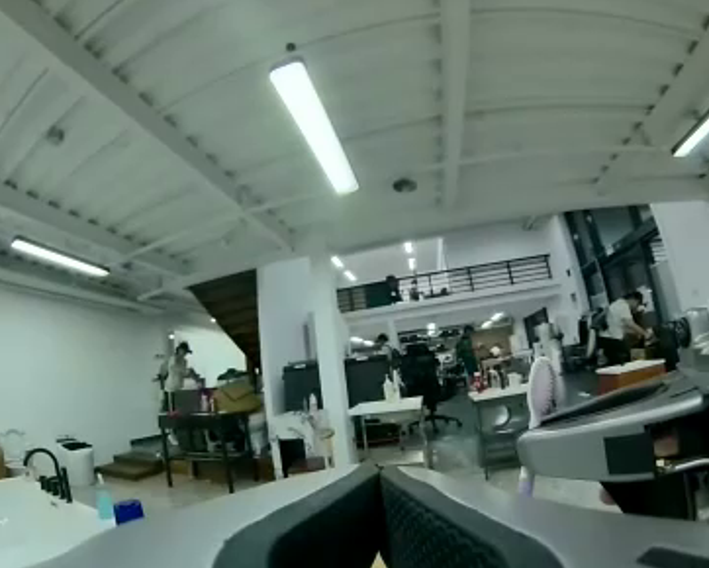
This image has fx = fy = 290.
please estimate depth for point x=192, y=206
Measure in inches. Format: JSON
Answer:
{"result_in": 113.1}
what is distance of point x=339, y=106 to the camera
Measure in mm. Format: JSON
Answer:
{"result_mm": 1982}
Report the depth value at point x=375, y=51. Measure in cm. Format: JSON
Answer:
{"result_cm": 157.5}
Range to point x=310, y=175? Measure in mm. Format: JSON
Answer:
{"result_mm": 2706}
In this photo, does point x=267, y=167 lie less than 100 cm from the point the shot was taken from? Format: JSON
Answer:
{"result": false}
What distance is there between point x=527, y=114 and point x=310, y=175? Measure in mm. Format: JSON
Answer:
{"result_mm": 1937}
